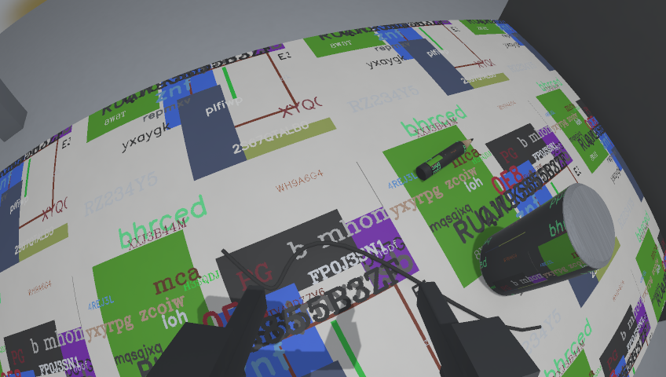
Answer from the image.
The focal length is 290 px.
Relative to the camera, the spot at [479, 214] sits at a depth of 27.6 cm.
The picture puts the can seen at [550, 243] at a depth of 15.9 cm.
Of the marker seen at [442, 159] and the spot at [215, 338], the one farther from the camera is the marker seen at [442, 159].
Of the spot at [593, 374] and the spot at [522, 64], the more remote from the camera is the spot at [522, 64].
